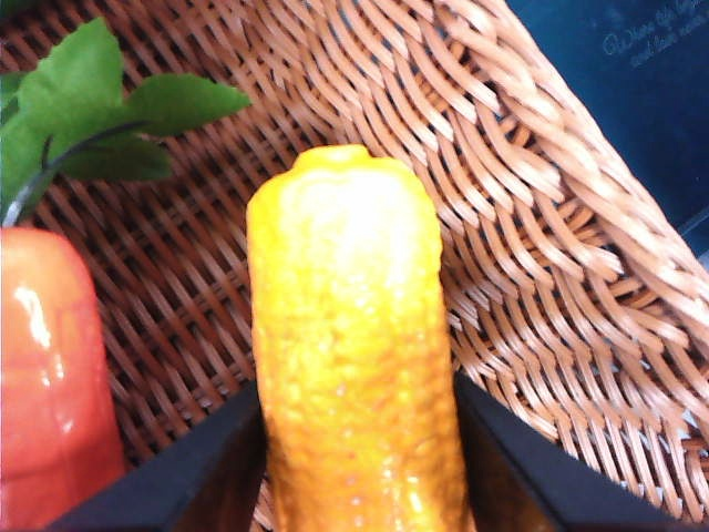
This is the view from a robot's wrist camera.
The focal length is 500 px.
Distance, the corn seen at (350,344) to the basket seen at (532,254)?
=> Approximately 56 mm
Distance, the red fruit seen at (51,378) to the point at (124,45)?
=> Approximately 93 mm
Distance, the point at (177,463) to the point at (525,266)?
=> Approximately 87 mm
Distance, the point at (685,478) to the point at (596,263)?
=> Approximately 60 mm
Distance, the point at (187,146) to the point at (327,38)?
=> Approximately 50 mm
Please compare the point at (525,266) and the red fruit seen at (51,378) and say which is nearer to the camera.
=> The red fruit seen at (51,378)
